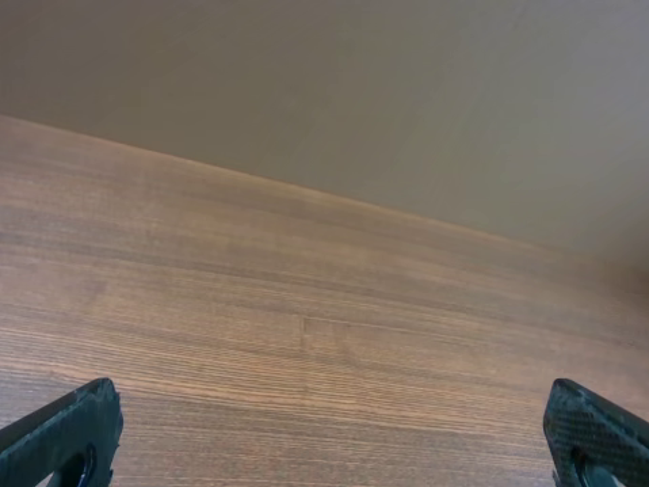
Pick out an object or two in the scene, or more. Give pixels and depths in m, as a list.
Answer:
- wall (445, 95): 0.577 m

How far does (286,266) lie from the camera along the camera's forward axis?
0.447m

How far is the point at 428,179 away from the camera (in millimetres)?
640

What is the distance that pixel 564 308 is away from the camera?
55.1cm

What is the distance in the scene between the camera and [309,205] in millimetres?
586

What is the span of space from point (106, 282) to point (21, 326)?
0.069 metres

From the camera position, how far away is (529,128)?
0.609 m

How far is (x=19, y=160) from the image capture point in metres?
0.470

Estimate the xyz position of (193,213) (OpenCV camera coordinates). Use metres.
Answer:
(-0.143, -0.032, 0.483)

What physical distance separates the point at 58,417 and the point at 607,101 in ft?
2.353

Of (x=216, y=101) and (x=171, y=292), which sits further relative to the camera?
(x=216, y=101)

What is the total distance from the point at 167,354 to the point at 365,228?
12.80 inches

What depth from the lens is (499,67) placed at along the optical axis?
56.1 cm

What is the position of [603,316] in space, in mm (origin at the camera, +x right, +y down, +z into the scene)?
(369, 97, 566)

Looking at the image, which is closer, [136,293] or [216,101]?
[136,293]

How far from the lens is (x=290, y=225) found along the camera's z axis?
1.715 ft

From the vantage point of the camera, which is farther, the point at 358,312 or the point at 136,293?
the point at 358,312

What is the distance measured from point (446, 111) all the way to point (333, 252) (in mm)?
258
